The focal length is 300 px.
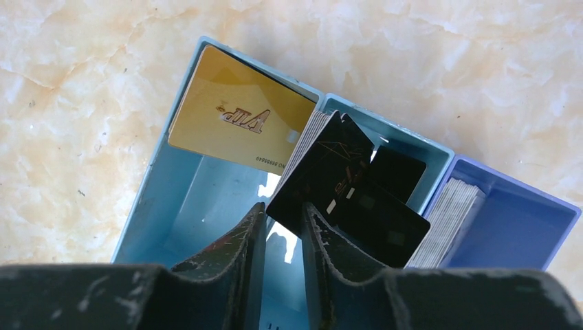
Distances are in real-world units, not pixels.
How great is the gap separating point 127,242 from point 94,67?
14.9 centimetres

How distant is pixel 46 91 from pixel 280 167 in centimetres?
20.9

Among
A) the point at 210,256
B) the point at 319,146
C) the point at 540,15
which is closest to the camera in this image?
the point at 210,256

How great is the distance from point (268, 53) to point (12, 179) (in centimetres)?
24.7

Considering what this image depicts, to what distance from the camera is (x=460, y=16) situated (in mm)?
212

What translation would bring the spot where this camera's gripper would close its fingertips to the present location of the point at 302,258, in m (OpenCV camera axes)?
(0.012, 0.054, 0.094)

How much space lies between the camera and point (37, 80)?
0.793 feet

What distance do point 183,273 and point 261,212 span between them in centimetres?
6.9

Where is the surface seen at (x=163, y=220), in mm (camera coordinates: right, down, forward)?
(-95, 40, 220)

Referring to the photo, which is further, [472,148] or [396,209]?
[472,148]

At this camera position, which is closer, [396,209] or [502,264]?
[396,209]

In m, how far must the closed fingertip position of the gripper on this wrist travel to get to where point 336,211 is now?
0.028

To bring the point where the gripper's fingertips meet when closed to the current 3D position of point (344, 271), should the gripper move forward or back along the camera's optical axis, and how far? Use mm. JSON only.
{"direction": "back", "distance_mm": 80}

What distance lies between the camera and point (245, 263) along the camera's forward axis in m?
0.087

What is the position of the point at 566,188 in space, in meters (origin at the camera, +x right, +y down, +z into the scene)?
(0.207, 0.016, 0.221)

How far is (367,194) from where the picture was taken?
15.7 cm

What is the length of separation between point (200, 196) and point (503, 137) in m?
0.238

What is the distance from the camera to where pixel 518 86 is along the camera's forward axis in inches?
8.45

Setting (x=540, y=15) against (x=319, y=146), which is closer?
(x=319, y=146)

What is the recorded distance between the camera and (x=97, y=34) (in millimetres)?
233

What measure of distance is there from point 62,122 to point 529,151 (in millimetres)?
370

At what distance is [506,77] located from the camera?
21.4cm

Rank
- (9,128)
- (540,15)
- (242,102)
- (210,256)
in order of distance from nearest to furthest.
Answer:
(210,256) < (242,102) < (540,15) < (9,128)

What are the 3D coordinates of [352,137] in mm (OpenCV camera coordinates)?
(30, -15, 148)

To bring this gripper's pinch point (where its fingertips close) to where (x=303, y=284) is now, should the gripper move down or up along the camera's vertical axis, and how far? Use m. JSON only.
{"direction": "down", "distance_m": 0.076}

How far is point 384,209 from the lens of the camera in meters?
0.155

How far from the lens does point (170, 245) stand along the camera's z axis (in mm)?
246
